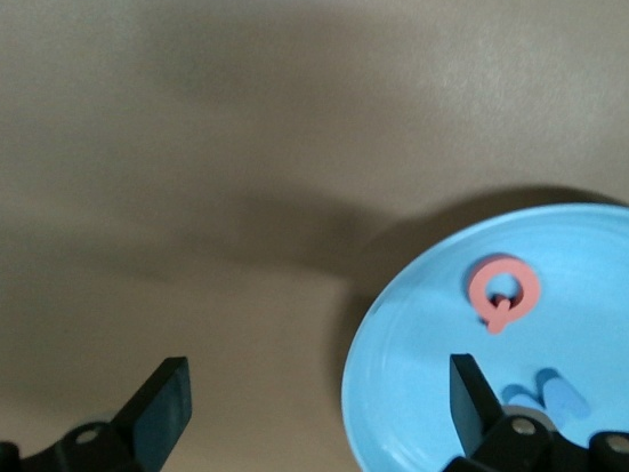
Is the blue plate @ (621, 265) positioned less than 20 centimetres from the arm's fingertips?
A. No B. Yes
B
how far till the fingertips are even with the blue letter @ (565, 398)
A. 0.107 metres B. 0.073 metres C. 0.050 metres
C
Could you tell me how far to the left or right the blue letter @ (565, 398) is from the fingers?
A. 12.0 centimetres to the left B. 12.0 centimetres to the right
B
